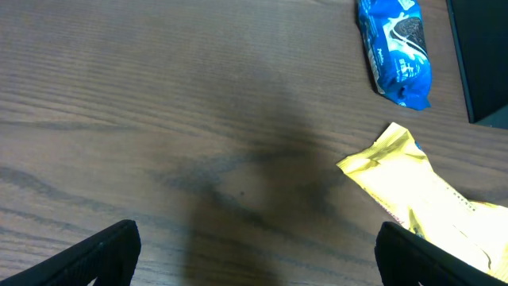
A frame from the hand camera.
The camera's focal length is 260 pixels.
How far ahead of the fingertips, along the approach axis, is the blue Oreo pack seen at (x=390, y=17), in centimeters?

19.2

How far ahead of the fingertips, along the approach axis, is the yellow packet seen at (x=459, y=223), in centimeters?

5.6

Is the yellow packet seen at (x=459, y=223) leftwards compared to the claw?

No.

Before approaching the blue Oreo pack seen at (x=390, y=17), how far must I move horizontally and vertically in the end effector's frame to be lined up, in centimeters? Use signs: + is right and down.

(+12.5, -7.3)

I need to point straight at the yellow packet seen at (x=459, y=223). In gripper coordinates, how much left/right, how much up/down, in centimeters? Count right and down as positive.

(+13.4, +4.8)

